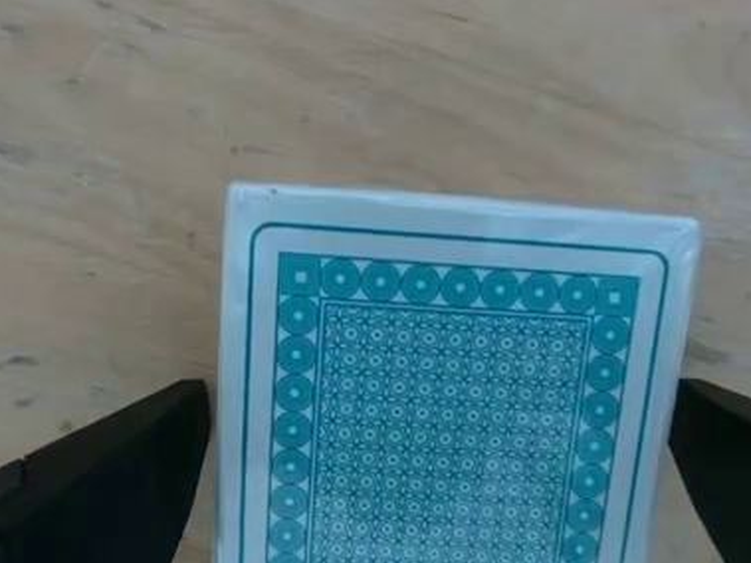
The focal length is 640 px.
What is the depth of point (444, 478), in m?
0.098
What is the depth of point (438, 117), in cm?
10.3
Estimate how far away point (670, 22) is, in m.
0.101
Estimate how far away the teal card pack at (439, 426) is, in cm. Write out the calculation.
Real size ≈ 6.8 cm
Edge pixels: (221, 415), (662, 439)
Size in pixels = sqrt((662 - 221)^2 + (439 - 415)^2) = 442 px
Depth = focal length * real size / size in pixels = 640 * 6.8 / 442 = 9.8 cm
